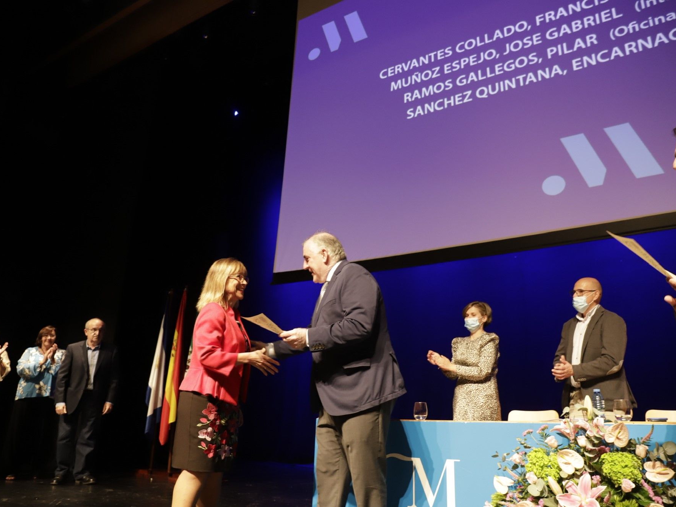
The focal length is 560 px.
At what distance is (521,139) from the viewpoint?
3588 millimetres

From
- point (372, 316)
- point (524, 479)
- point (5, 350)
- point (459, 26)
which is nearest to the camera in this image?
point (524, 479)

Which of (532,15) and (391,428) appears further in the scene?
(532,15)

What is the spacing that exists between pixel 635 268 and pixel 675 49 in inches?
73.7

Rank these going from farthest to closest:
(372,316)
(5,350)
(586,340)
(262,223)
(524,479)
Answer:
(262,223) → (5,350) → (586,340) → (372,316) → (524,479)

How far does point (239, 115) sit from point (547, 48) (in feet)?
16.0

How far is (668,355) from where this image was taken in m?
4.19

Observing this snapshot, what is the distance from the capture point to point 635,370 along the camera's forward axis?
431 cm

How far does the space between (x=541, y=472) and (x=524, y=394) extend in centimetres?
332

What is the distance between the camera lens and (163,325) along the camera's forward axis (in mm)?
6052

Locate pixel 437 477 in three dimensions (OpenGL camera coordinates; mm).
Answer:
(387, -875, -2196)

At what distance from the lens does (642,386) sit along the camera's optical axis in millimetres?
4255

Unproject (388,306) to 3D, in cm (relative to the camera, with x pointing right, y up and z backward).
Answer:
(52, -56, -590)

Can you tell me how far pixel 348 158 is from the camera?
4.36 m

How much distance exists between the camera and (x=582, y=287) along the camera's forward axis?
332 centimetres

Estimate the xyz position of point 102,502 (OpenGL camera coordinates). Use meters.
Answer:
(-1.58, -1.67, -3.80)

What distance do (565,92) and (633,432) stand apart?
2.32m

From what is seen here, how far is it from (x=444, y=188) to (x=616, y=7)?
147cm

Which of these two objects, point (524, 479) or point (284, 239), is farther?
point (284, 239)

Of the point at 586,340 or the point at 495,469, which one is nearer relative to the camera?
the point at 495,469

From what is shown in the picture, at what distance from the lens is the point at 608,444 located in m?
1.73

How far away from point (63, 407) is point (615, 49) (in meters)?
4.97

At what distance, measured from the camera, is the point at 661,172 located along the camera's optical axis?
307cm
